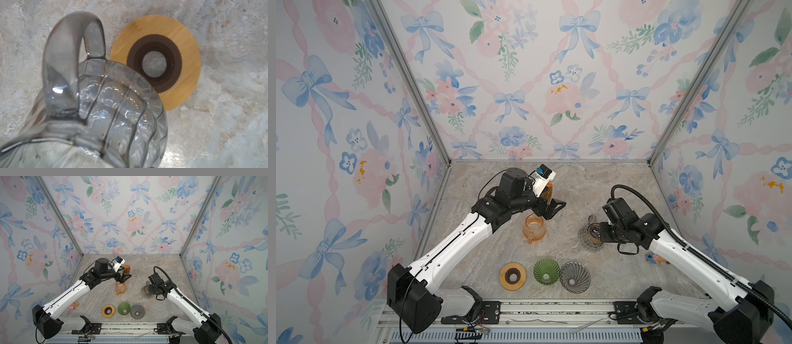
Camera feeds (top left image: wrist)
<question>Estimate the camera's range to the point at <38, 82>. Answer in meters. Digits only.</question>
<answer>0.25</answer>
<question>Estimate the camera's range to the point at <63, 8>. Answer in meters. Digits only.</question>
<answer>0.24</answer>
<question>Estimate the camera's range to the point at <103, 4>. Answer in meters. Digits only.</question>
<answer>0.23</answer>
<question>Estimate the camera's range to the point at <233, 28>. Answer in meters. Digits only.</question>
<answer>0.21</answer>
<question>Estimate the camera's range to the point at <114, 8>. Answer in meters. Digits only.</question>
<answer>0.23</answer>
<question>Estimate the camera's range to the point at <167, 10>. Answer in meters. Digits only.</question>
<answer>0.22</answer>
